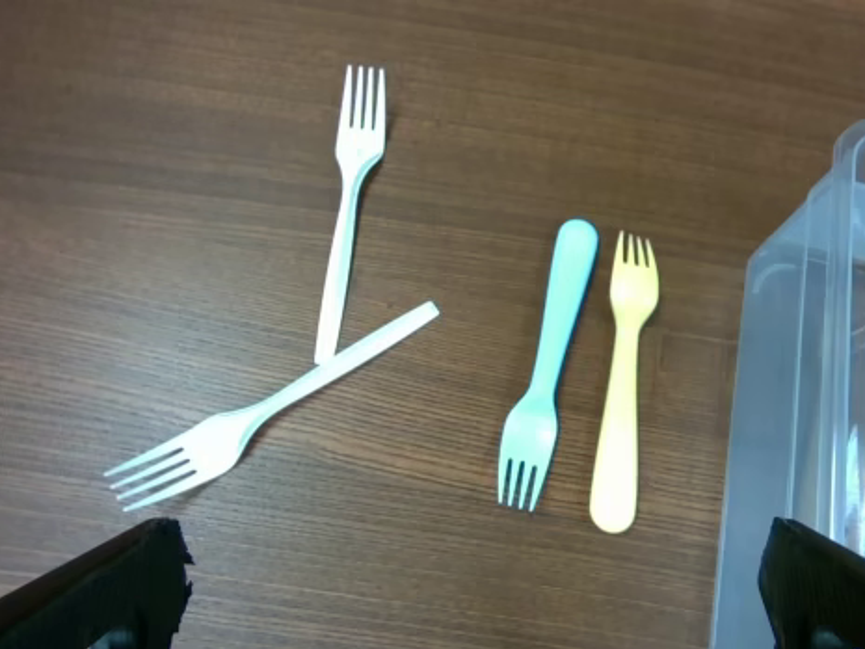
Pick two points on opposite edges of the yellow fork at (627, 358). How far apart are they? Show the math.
Actual size: about 15.8 cm
Edge pixels: (611, 532), (639, 238)
Size in pixels = sqrt((639 - 611)^2 + (532 - 238)^2) = 295 px
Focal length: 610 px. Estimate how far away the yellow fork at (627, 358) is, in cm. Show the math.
Depth = focal length * actual size / size in pixels = 610 * 15.8 / 295 = 32.7 cm
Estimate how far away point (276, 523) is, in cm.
27.5
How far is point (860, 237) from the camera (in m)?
0.315
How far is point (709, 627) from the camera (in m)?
0.275
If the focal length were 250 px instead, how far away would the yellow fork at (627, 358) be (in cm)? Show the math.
Depth = focal length * actual size / size in pixels = 250 * 15.8 / 295 = 13.4 cm
